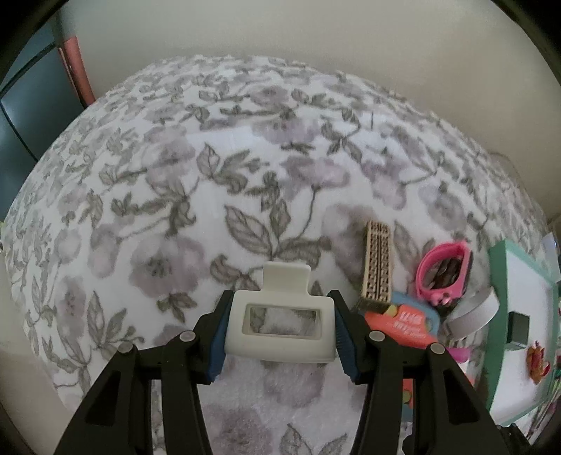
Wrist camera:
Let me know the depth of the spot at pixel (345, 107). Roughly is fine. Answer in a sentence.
The distance between the lens and the spot at pixel (345, 107) is 10 inches.

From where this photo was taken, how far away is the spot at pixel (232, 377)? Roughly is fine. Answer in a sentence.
The distance from the camera to the spot at pixel (232, 377) is 5 inches.

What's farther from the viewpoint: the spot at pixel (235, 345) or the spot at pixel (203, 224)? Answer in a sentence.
When the spot at pixel (235, 345) and the spot at pixel (203, 224) are compared by camera distance, the farther is the spot at pixel (203, 224).

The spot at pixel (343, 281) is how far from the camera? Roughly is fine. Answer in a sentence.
The picture puts the spot at pixel (343, 281) at a depth of 6 inches.

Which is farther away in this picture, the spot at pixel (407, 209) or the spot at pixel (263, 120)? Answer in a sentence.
As for the spot at pixel (407, 209) and the spot at pixel (263, 120), the farther away is the spot at pixel (263, 120).

